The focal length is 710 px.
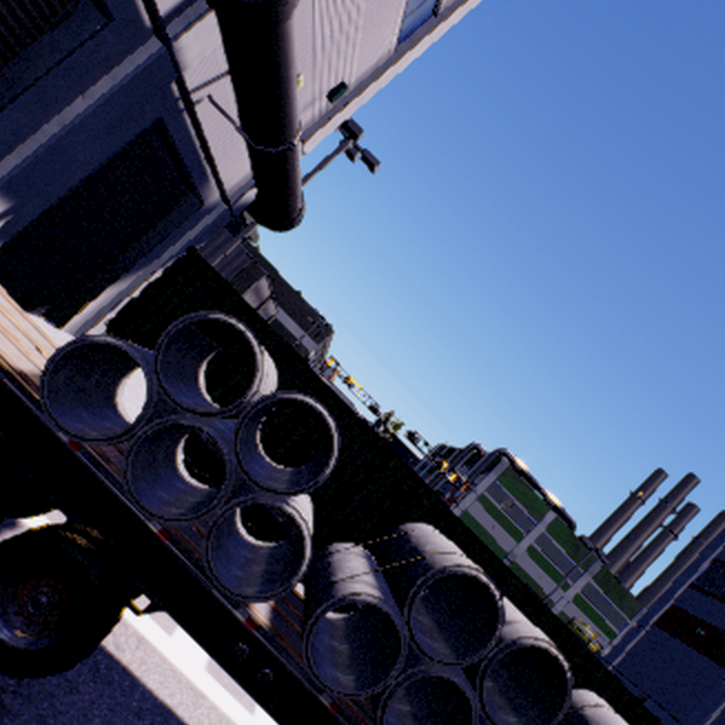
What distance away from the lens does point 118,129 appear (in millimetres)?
11886

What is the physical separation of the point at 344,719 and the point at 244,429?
2566 mm

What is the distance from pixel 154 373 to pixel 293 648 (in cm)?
257

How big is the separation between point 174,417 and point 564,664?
3.86 metres

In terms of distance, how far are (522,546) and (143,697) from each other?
75519 mm

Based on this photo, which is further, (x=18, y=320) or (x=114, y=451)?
(x=18, y=320)

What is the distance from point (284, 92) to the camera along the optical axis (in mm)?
11140

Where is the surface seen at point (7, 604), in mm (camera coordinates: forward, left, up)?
(5615, 2681, -1876)

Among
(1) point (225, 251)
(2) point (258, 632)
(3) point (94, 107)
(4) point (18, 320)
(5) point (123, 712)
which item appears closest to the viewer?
(2) point (258, 632)

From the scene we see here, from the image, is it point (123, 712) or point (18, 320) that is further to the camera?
point (18, 320)

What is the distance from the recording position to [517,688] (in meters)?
6.60

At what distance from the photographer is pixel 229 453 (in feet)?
19.0

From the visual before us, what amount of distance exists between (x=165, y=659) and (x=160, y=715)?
111 centimetres

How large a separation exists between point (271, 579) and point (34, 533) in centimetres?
188

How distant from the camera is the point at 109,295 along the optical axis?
17.8 m

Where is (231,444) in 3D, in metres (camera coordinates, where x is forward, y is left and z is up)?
(5.89, 1.04, -0.69)

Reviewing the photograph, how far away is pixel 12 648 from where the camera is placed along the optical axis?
17.8ft

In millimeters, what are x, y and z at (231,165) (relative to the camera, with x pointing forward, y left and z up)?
(16863, 2884, 4429)

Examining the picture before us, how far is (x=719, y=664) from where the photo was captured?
28.7 metres

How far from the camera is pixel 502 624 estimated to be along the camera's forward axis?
5.85 metres

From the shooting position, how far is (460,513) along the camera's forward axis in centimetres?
7730

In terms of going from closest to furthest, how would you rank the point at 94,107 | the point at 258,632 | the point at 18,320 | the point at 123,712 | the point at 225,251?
the point at 258,632 < the point at 123,712 < the point at 18,320 < the point at 94,107 < the point at 225,251

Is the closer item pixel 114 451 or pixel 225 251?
pixel 114 451
